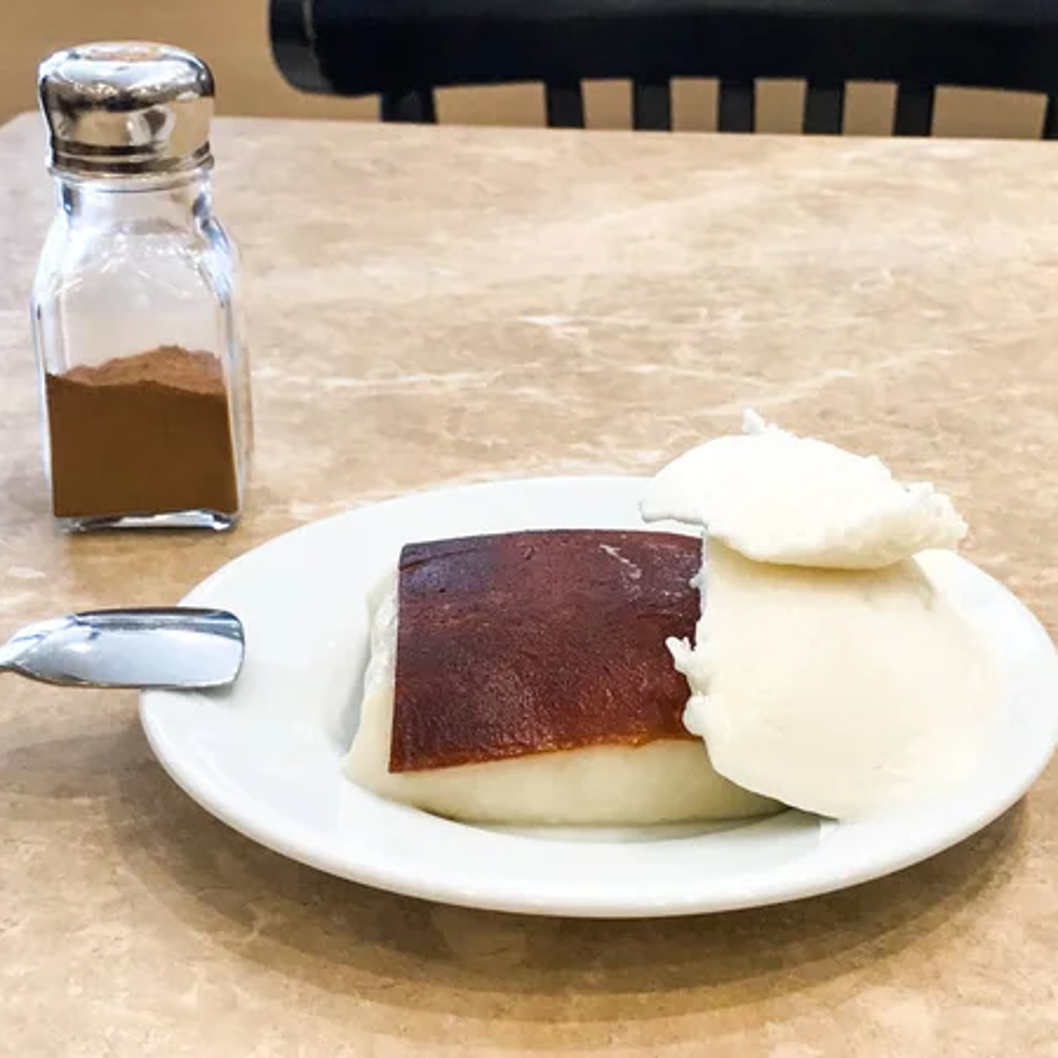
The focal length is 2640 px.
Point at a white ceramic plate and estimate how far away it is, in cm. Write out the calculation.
Location: (530, 873)
Endpoints: (142, 697), (1023, 788)
Apparent span = √((1023 − 142)² + (788 − 697)²) = 886 px
True span ≈ 18.5 cm
Depth = focal length × true span ÷ apparent span = 2640 × 18.5 ÷ 886 = 55.1 cm
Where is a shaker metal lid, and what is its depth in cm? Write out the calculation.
Location: (128, 109)
Endpoints: (43, 104), (212, 116)
Apparent span = √((212 − 43)² + (116 − 104)²) = 169 px
True span ≈ 4.3 cm
Depth = focal length × true span ÷ apparent span = 2640 × 4.3 ÷ 169 = 67.2 cm
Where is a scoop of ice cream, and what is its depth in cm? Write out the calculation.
Location: (835, 685)
Endpoints: (671, 640), (990, 730)
Apparent span = √((990 − 671)² + (730 − 640)²) = 331 px
True span ≈ 6.9 cm
Depth = focal length × true span ÷ apparent span = 2640 × 6.9 ÷ 331 = 55.0 cm
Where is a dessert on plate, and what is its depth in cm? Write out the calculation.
Location: (685, 654)
Endpoints: (365, 701), (962, 617)
Apparent span = √((962 − 365)² + (701 − 617)²) = 603 px
True span ≈ 12.7 cm
Depth = focal length × true span ÷ apparent span = 2640 × 12.7 ÷ 603 = 55.6 cm
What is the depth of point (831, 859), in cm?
51.8
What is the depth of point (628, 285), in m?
0.94
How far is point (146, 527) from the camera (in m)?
0.71
